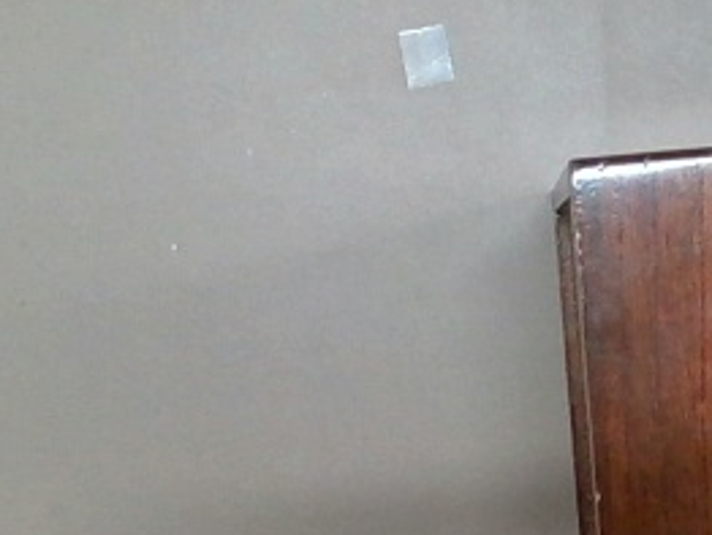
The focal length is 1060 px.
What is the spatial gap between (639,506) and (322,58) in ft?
1.027

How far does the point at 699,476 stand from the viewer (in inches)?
13.25

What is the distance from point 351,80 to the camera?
22.12 inches

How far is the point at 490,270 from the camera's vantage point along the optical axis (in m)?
0.553

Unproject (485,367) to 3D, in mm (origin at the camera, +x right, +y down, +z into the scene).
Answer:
(69, 54, 554)

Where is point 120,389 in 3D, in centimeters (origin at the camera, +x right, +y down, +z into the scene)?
(-12.4, 6.7, 58.4)

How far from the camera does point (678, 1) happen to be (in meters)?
0.536

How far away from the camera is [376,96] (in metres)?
0.560

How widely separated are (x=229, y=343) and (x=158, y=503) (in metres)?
0.096

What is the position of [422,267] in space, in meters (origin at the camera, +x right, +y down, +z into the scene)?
(0.036, 0.000, 0.558)

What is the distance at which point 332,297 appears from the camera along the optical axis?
56.6cm

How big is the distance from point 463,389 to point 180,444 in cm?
15.5

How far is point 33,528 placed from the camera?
593 mm

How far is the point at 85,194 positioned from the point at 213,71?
94 mm

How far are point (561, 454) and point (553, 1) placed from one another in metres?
0.237

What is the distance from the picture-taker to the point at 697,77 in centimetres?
53.5

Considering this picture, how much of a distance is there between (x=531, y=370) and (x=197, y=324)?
0.179m

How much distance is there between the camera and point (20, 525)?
59.4 centimetres
